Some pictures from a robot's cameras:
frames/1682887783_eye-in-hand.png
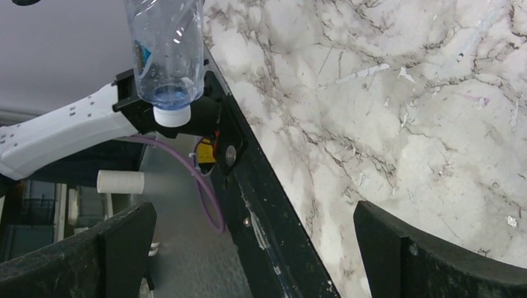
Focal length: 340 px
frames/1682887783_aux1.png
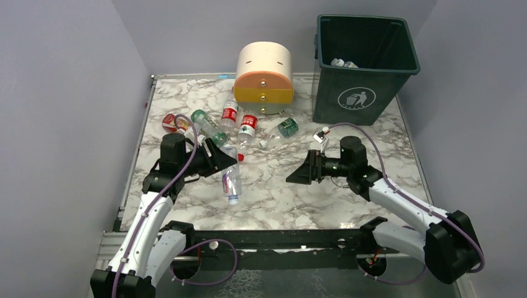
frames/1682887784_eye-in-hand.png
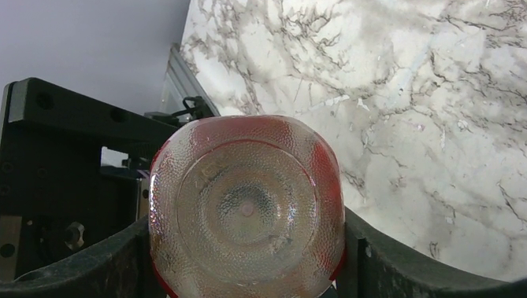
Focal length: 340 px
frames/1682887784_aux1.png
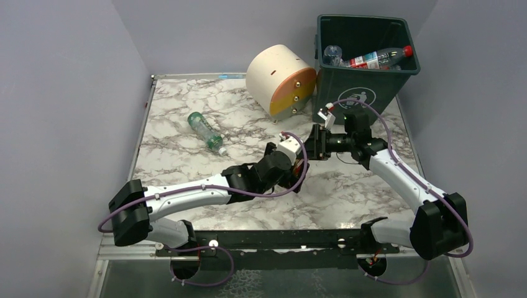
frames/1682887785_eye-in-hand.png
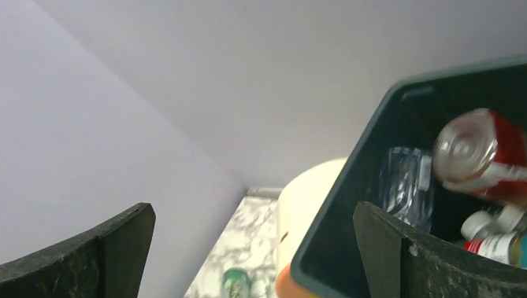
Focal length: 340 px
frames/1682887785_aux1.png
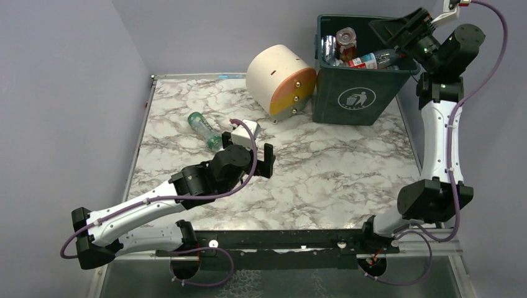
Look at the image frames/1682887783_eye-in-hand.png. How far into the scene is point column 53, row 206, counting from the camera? 2201 millimetres.
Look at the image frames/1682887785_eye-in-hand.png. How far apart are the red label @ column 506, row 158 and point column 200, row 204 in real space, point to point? They're about 902 millimetres apart.
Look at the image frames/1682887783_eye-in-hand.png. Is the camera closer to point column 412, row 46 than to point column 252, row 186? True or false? True
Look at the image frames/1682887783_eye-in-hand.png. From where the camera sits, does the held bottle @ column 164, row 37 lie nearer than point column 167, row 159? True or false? True
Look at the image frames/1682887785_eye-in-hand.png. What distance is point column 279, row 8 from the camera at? I'd say 486 millimetres.
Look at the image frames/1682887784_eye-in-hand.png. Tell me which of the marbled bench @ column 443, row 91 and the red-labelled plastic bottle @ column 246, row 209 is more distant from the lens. It would be the marbled bench.
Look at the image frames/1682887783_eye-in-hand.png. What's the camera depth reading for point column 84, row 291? 90 millimetres from the camera.
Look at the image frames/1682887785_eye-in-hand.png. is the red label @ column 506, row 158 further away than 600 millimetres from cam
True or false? False
